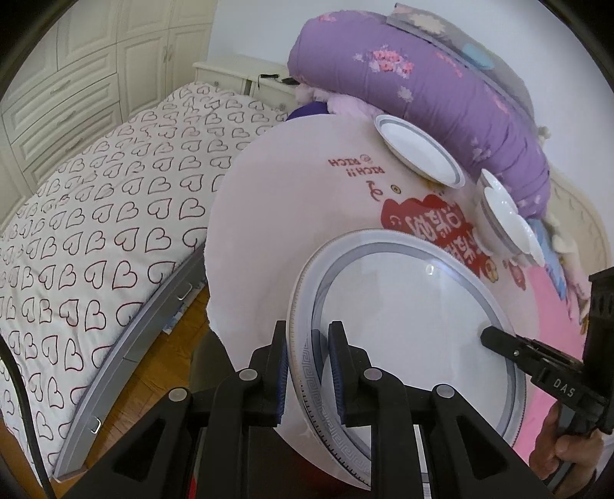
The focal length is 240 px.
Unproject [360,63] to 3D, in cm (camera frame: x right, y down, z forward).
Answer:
(14.3, -51.9, 46.8)

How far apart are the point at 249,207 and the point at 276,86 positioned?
1.176m

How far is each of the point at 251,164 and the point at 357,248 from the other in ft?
0.507

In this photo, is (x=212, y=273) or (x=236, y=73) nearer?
(x=212, y=273)

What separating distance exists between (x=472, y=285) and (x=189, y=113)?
1200 millimetres

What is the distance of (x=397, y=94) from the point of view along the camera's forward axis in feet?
1.608

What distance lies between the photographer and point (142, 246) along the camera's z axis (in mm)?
598

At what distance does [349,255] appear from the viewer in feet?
0.565

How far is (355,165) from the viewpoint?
30.4cm

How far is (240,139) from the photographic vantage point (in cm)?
88.1

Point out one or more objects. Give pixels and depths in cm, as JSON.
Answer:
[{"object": "bed", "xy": [96, 211], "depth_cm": 56.6}, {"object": "purple floral quilt", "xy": [422, 77], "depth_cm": 43.8}, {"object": "large plate", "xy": [403, 326], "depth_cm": 16.7}]

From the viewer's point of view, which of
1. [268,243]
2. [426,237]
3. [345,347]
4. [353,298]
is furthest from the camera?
[426,237]

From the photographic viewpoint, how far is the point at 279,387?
0.253ft

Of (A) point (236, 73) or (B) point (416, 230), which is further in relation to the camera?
(A) point (236, 73)

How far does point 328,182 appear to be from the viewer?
26.7 cm

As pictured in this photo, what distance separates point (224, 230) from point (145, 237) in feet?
1.879

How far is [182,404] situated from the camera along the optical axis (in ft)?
0.202

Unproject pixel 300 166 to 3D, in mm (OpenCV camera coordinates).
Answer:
(-5, -113, 268)
